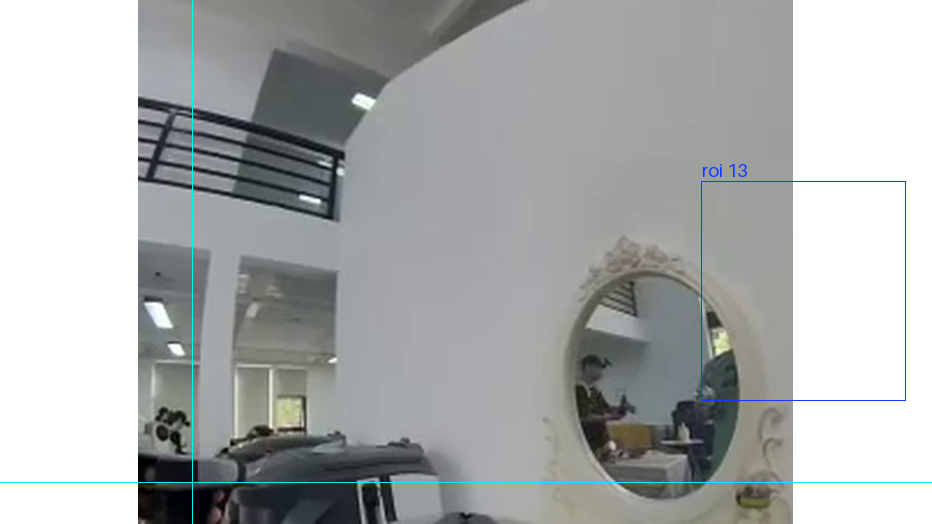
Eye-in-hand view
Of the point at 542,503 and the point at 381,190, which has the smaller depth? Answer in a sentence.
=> The point at 542,503 sits closer.
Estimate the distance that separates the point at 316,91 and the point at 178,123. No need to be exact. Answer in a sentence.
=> The distance is about 192 cm.
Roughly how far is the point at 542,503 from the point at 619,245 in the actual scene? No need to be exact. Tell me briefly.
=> Around 77 cm.
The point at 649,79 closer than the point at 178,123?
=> Yes.
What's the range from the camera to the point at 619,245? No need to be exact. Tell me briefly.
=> Around 87 cm.
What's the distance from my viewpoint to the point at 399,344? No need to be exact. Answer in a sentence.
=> I'd say 176 cm.
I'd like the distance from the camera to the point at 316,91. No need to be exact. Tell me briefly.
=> Estimated at 421 cm.
